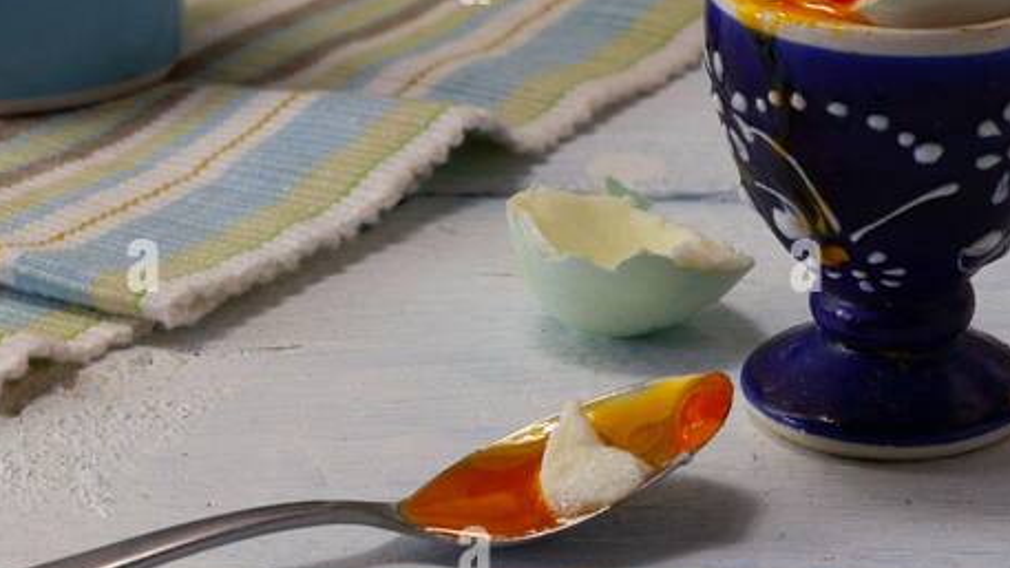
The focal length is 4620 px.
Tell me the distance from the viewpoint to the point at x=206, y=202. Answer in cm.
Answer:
65.8 centimetres
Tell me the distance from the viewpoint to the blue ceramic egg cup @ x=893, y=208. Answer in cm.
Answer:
60.1 centimetres
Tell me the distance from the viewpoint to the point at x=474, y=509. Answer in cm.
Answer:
59.4 centimetres
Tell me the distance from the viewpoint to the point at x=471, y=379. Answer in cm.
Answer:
62.6 centimetres
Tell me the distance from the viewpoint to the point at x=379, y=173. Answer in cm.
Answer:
66.6 centimetres
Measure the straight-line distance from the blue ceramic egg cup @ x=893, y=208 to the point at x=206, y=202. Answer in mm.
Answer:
112 millimetres
